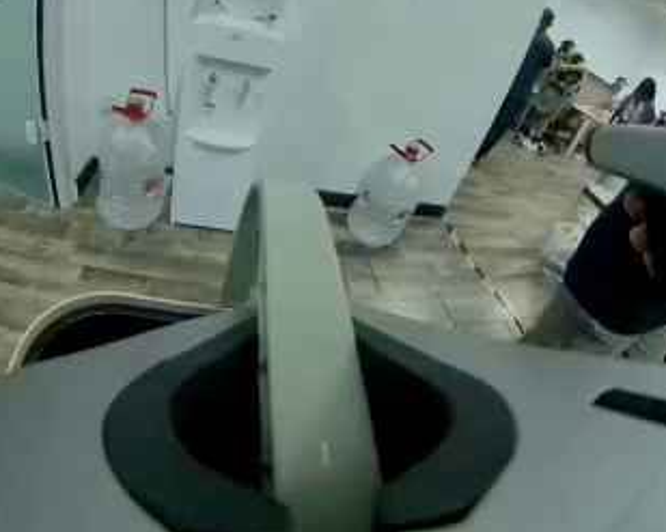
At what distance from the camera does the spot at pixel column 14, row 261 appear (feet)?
It's roughly 2.8 ft from the lens.
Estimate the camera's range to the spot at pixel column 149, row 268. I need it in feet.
Approximately 3.5 ft.
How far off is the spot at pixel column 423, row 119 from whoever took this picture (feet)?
4.5 ft or so.
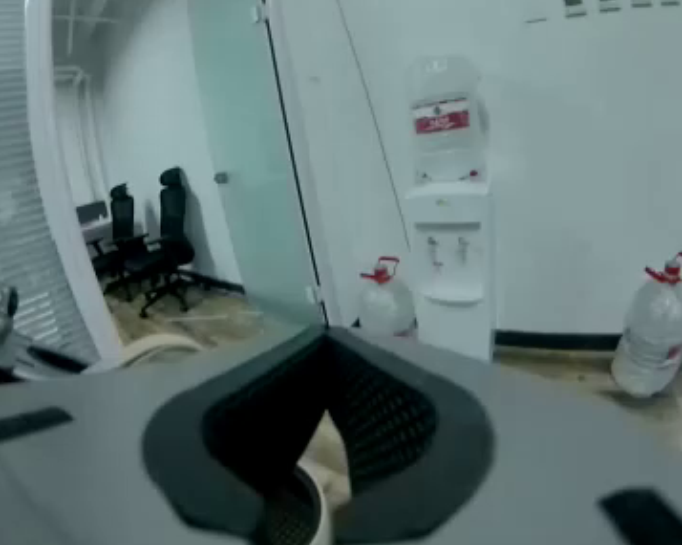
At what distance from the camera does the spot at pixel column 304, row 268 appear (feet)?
It's roughly 4.5 ft from the lens.
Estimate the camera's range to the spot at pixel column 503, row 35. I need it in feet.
Approximately 2.3 ft.
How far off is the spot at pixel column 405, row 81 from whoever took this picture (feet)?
2.7 ft or so.
